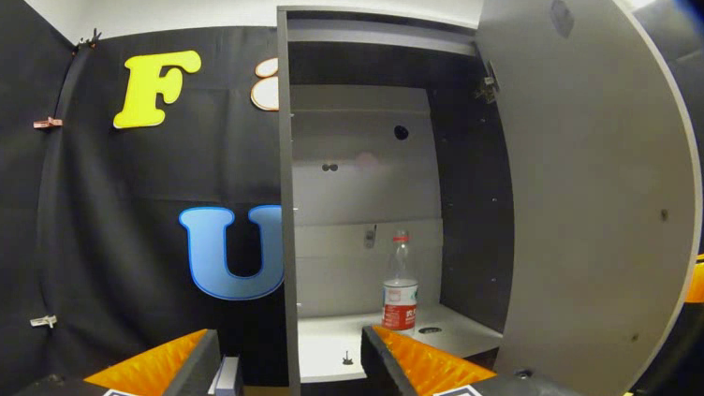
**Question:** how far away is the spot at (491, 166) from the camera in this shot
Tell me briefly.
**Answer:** Roughly 509 mm.

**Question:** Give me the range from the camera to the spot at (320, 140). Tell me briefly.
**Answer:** Approximately 670 mm.

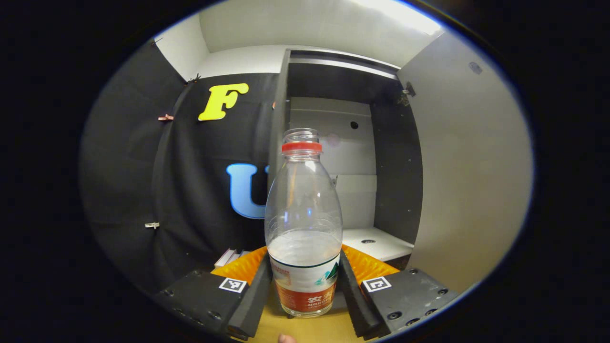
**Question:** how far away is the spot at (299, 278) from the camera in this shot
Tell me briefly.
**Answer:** Roughly 89 mm.

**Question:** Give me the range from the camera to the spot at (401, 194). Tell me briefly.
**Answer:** Approximately 398 mm.

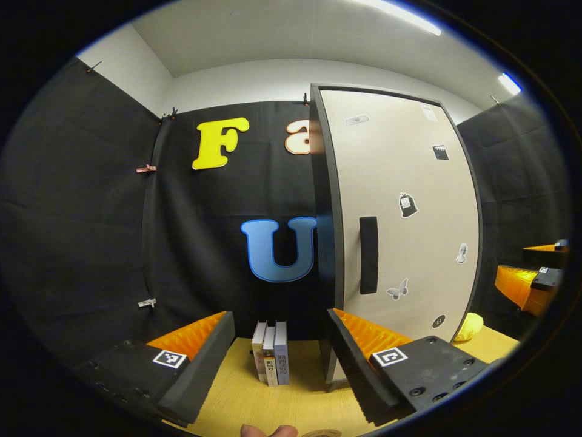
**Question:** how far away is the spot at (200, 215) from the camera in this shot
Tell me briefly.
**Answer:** Roughly 783 mm.

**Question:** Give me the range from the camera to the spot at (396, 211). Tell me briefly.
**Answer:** Approximately 318 mm.

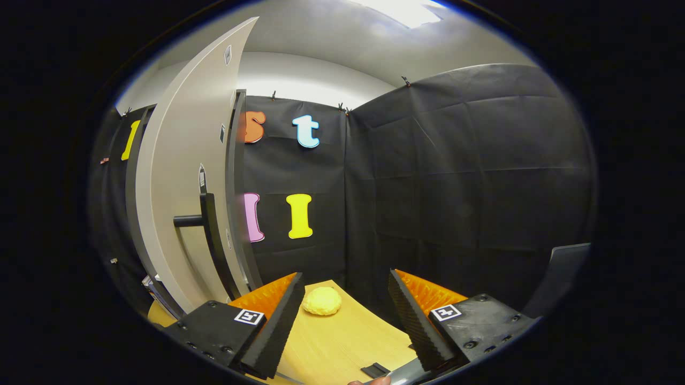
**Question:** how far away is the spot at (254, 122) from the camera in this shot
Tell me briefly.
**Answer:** Roughly 740 mm.

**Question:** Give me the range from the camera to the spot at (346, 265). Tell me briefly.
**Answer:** Approximately 1028 mm.

